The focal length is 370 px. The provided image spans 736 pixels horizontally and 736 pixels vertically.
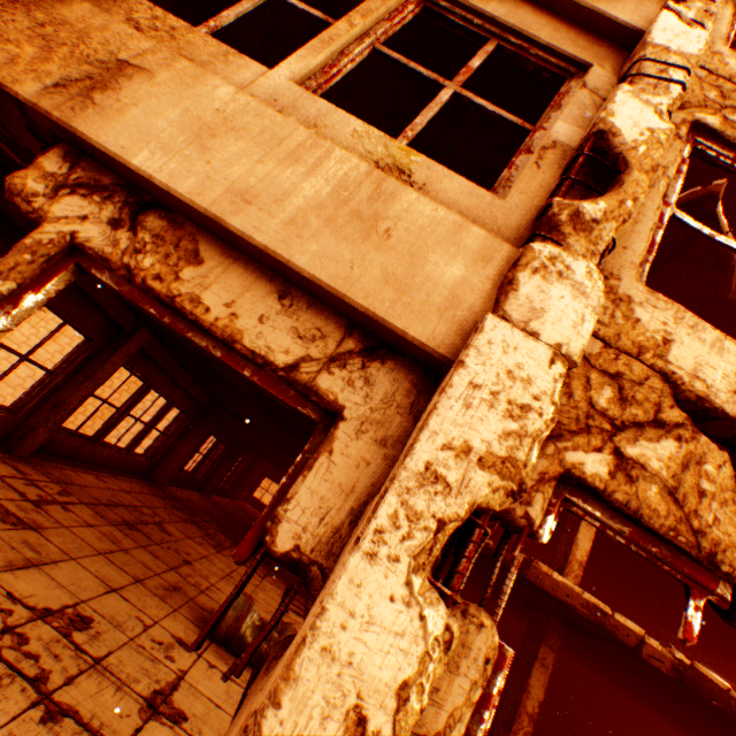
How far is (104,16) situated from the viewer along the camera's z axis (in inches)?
73.2

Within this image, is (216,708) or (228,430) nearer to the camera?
(216,708)

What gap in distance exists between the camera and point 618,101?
2043 mm

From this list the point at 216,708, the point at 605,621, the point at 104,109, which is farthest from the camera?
the point at 605,621

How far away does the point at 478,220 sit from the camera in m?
1.85

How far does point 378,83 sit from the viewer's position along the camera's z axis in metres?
4.04

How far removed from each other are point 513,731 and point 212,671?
6536 millimetres

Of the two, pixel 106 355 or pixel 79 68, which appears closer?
pixel 79 68

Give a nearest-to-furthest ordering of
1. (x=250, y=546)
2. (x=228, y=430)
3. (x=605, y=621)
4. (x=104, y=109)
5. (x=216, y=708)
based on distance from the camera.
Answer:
1. (x=250, y=546)
2. (x=104, y=109)
3. (x=216, y=708)
4. (x=605, y=621)
5. (x=228, y=430)

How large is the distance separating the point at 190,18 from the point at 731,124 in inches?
218

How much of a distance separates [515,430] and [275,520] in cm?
87

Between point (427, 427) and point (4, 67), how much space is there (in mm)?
2425

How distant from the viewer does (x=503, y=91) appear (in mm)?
3475

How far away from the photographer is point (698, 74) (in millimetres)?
2691

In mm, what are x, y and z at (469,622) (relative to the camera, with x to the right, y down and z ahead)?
(332, 831, 1200)

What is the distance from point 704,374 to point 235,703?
4383mm

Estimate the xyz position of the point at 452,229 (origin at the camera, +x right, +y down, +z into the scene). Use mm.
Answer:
(376, -617, 1639)

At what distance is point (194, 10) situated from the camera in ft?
14.2

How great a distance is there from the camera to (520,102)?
11.4ft

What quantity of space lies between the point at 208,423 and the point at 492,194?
1065 centimetres

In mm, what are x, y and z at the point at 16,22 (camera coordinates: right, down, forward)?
(-1682, -1654, 1762)

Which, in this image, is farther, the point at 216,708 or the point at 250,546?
the point at 216,708

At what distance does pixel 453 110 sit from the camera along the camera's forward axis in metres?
3.85
